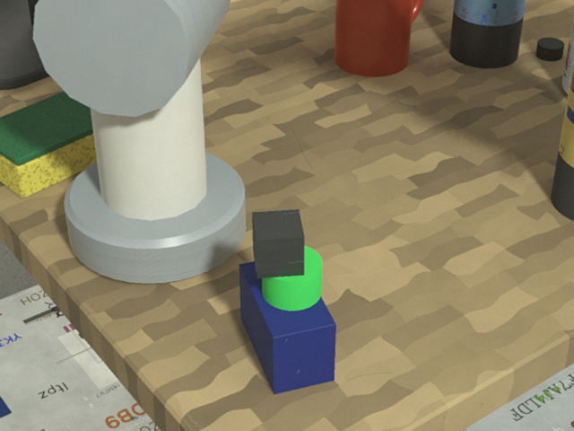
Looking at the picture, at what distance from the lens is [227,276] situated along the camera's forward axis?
26.34 inches

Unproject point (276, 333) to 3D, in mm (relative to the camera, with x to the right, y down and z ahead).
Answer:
(-6, 63, 561)

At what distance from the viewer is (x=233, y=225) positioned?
0.671m

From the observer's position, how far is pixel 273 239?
1.812ft

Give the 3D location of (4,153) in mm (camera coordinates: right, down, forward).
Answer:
(-197, -43, 730)

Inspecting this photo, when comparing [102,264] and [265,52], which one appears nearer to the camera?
[102,264]

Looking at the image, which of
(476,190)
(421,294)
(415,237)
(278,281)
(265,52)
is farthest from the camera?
(265,52)

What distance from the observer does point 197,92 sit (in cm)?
63.4

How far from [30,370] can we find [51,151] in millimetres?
889

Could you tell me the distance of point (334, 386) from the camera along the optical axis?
1.932 ft

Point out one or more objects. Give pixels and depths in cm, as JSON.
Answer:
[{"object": "sponge", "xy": [45, 144], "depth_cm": 73.6}, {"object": "block", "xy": [287, 337], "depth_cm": 56.1}]

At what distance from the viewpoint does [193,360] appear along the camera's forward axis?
606mm

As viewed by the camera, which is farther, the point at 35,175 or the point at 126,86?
the point at 35,175

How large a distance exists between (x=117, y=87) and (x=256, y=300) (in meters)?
0.143

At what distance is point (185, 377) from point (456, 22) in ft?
1.456

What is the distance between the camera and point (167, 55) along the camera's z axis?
0.570 metres

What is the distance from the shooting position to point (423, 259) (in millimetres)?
683

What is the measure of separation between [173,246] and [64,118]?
17.8 centimetres
